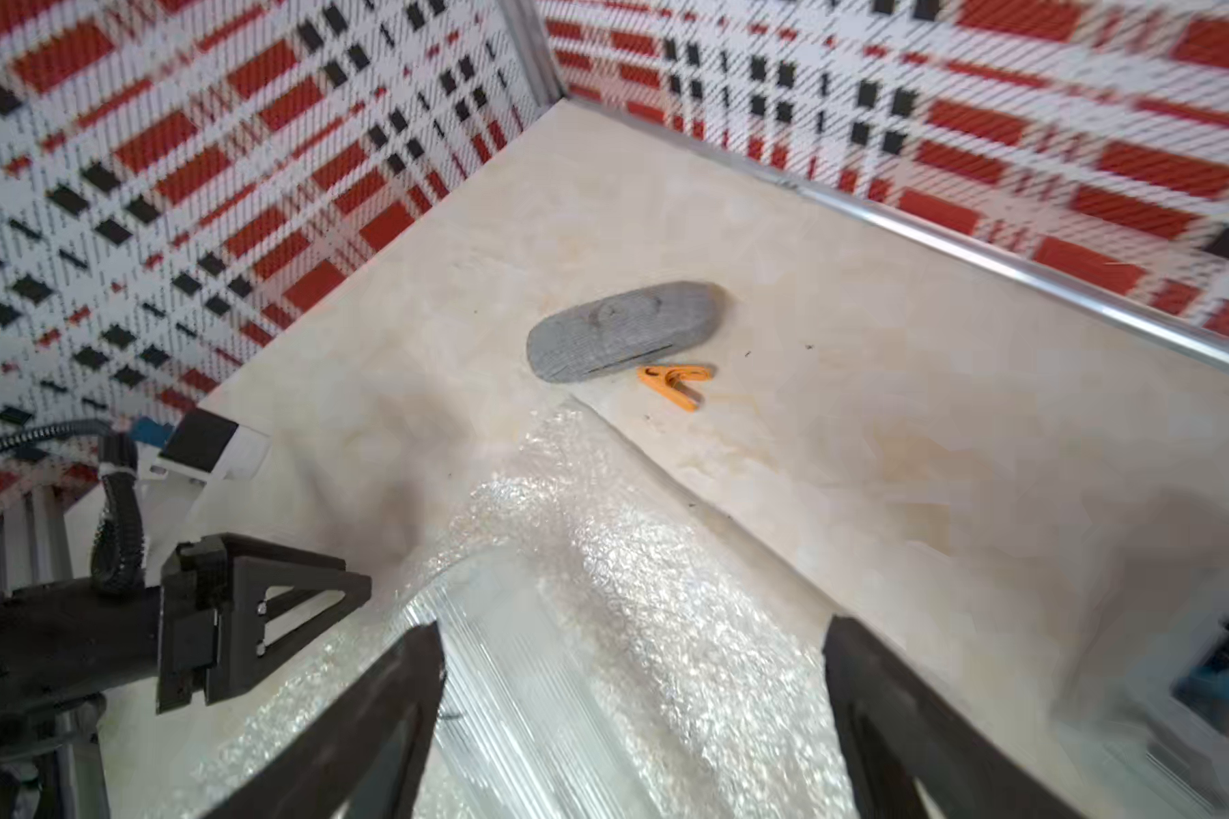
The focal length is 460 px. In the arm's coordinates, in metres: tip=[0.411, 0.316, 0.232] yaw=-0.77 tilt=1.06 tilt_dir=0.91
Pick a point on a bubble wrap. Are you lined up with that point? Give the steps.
Bubble wrap: at (706, 684)
Where the gripper would land if it went straight down: (694, 709)
Error right in the image ≈ 0.008 m
Error up in the image ≈ 0.012 m
Image right, in the arm's axes = (cos(yaw), sin(yaw)) = (cos(-0.77), sin(-0.77)) = (0.718, -0.696)
Image up, in the arm's axes = (-sin(yaw), cos(yaw)) = (0.696, 0.718)
Move = error right × image right + error up × image up = 0.008 × (0.718, -0.696) + 0.012 × (0.696, 0.718) = (0.014, 0.003) m
Goal = tip + move = (0.411, 0.316) + (0.014, 0.003) = (0.425, 0.319) m
Length of the move = √(0.014² + 0.003²) = 0.014 m
Lined up (within 0.02 m)? 0.014 < 0.02, so yes
